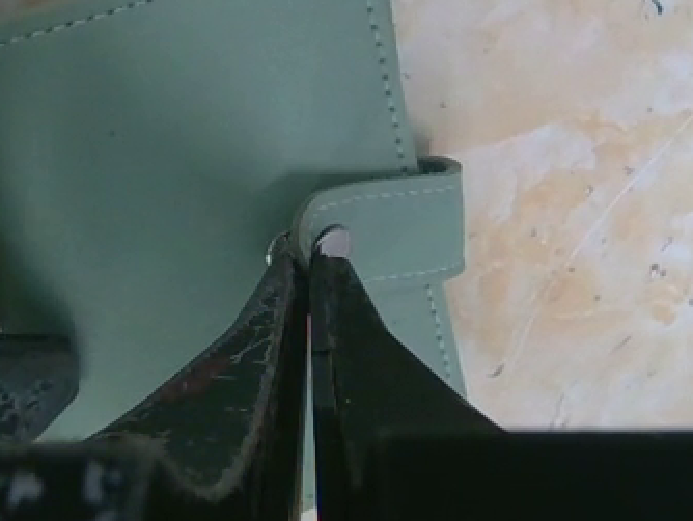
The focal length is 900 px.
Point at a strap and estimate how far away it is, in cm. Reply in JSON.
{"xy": [401, 212], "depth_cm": 15.7}
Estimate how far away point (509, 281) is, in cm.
19.2
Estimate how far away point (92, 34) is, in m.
0.136
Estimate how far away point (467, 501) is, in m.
0.032
